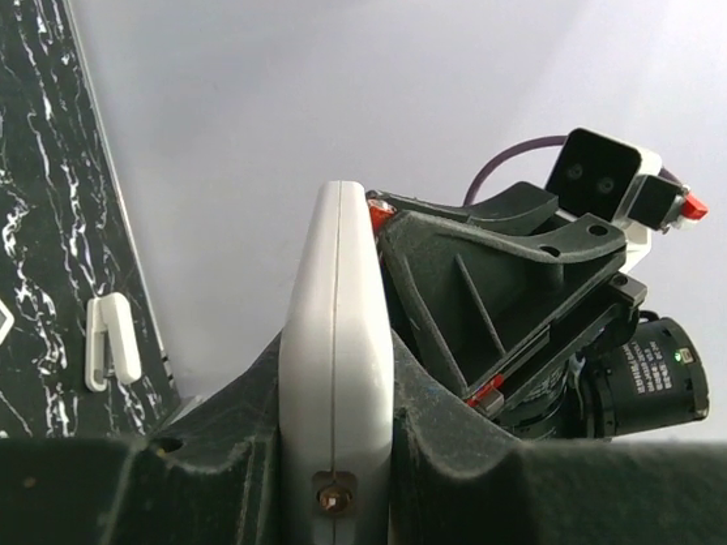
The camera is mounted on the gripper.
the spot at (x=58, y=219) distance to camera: 60 cm.
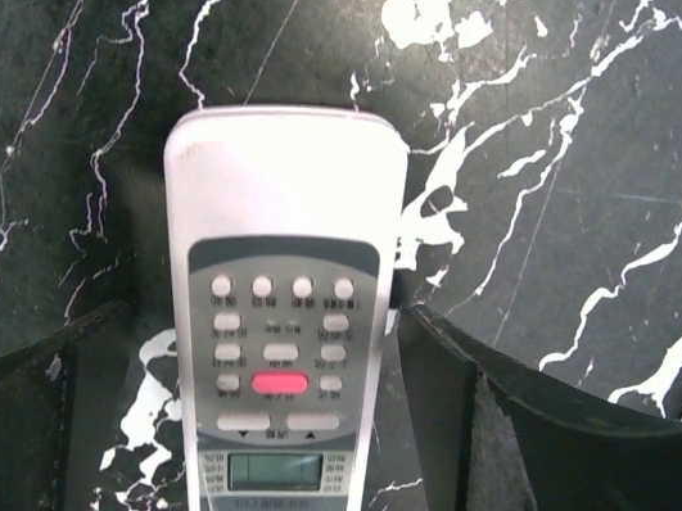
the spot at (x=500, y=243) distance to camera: 15 cm.
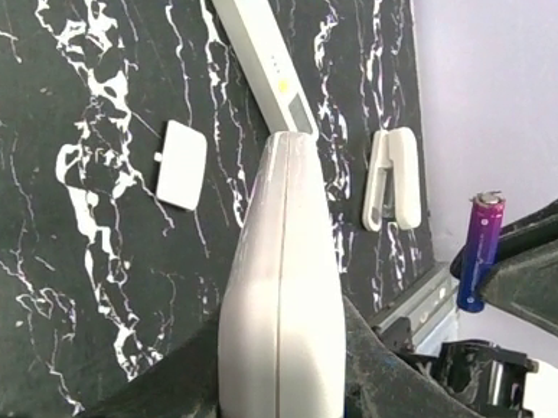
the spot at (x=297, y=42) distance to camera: 51 cm.
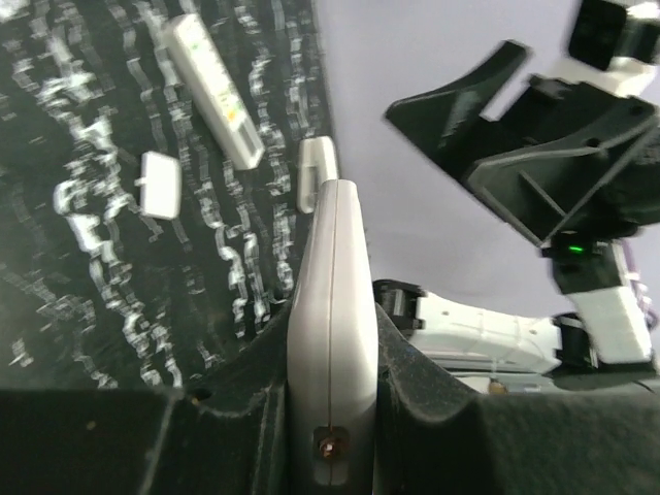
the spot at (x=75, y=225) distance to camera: 29 cm.
